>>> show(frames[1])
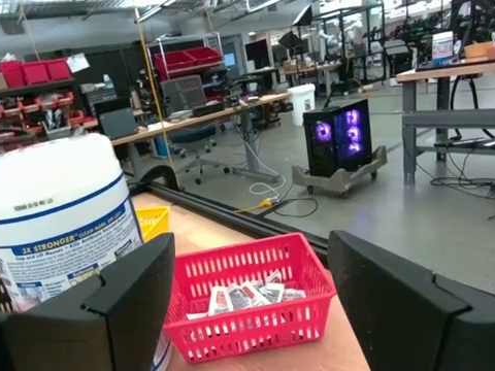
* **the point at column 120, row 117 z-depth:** 7 feet
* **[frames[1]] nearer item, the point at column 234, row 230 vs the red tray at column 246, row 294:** the red tray at column 246, row 294
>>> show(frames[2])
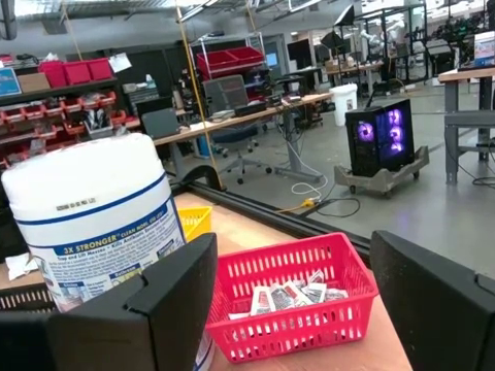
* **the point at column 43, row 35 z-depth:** 13 feet
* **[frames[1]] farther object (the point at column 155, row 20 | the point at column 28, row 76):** the point at column 155, row 20
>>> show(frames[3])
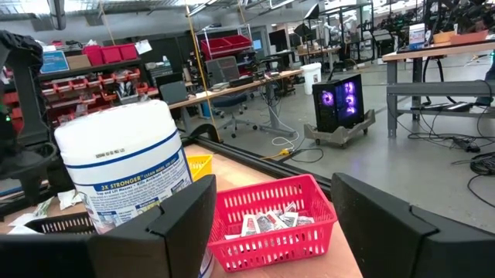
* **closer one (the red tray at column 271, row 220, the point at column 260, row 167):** the red tray at column 271, row 220
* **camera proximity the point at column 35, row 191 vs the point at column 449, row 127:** the point at column 35, row 191
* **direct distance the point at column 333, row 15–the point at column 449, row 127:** 11 feet
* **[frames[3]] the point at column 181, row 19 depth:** 15 feet
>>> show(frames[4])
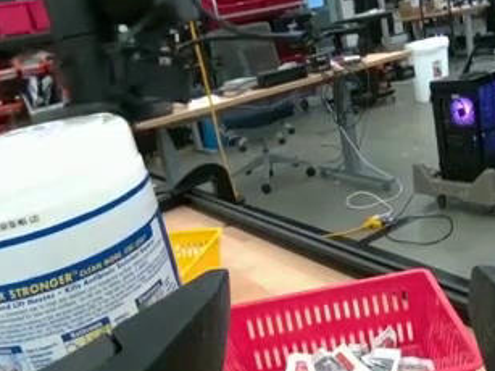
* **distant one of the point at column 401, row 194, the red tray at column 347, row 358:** the point at column 401, row 194
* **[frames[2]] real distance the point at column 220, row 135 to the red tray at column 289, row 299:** 8 feet
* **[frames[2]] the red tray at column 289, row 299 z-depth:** 1 foot
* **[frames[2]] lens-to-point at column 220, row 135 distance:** 9 feet
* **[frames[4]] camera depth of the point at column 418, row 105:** 14 feet
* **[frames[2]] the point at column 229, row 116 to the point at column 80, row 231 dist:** 7 feet
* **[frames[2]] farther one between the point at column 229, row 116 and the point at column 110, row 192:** the point at column 229, row 116
